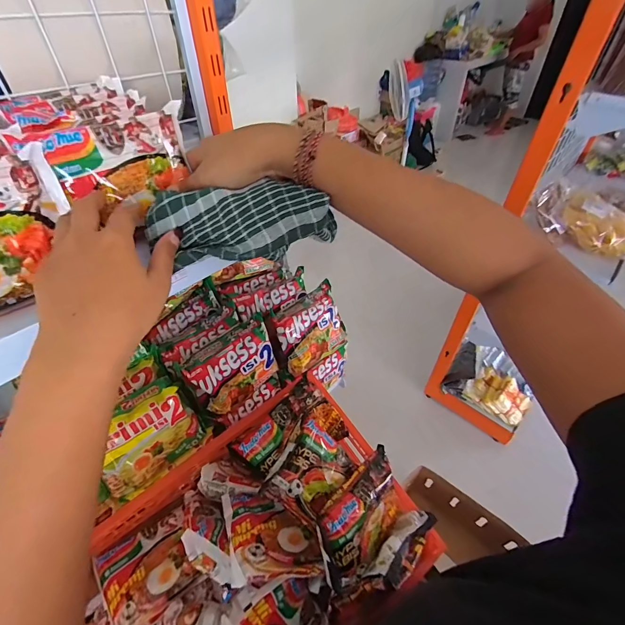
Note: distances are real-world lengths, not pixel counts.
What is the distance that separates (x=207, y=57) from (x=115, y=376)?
48.7 cm

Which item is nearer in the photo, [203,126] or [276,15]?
[203,126]

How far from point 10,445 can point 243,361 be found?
1.066 ft

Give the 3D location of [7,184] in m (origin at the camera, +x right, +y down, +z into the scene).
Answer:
(-0.215, -0.090, 0.237)

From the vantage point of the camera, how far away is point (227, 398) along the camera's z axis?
1.655ft

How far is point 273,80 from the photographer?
2.130 meters

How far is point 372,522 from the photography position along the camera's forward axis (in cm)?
39.4

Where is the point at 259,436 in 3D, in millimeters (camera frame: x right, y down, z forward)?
(-69, 161, 437)

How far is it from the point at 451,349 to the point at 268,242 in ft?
4.085

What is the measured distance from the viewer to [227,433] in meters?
0.449

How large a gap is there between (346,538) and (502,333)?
0.884 ft

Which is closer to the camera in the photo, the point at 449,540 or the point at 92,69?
the point at 92,69

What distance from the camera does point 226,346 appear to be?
1.609ft

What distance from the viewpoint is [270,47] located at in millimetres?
1992

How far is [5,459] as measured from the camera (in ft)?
0.558

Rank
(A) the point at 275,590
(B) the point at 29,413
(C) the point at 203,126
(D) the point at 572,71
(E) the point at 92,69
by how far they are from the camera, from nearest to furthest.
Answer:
1. (B) the point at 29,413
2. (A) the point at 275,590
3. (E) the point at 92,69
4. (C) the point at 203,126
5. (D) the point at 572,71

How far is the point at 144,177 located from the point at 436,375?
4.661ft

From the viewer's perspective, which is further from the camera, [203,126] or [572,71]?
[572,71]

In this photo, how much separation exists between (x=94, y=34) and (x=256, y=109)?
6.846 feet

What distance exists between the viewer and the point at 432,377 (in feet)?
4.953

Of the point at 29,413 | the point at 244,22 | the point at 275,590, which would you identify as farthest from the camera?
the point at 244,22

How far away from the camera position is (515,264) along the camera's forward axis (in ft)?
0.841

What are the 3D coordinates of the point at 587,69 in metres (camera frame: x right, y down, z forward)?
(0.601, -0.532, 0.736)
